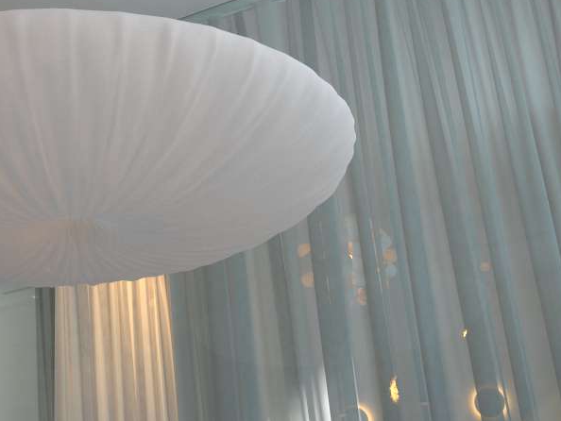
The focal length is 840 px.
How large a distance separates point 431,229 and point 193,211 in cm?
123

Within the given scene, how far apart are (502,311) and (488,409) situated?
33cm

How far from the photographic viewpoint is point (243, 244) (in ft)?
7.66

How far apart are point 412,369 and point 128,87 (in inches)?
65.8

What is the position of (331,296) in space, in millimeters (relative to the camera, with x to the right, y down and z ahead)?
(185, 313, 3015)

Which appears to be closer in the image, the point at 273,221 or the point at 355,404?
the point at 273,221

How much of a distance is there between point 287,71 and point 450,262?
1.40m

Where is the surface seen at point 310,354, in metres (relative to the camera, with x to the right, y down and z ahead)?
(0.11, 0.52, 2.98)

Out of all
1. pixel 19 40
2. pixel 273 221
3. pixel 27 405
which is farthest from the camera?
pixel 27 405

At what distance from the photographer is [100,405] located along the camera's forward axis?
324 cm

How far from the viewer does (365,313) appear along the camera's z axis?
2953 millimetres

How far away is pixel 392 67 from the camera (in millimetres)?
3175

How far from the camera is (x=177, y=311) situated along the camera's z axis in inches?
127

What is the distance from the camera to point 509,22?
3.06 metres

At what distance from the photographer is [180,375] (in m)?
3.15

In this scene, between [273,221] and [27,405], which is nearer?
[273,221]

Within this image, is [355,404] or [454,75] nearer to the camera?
[355,404]

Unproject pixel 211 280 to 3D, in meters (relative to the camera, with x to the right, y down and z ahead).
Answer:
(-0.27, 0.27, 3.21)

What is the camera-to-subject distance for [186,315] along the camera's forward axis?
10.5 ft

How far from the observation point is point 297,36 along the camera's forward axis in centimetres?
337

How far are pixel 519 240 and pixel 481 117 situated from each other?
1.53ft

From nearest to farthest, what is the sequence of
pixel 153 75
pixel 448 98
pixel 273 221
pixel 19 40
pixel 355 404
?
pixel 19 40, pixel 153 75, pixel 273 221, pixel 355 404, pixel 448 98

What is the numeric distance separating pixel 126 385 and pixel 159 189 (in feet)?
5.33
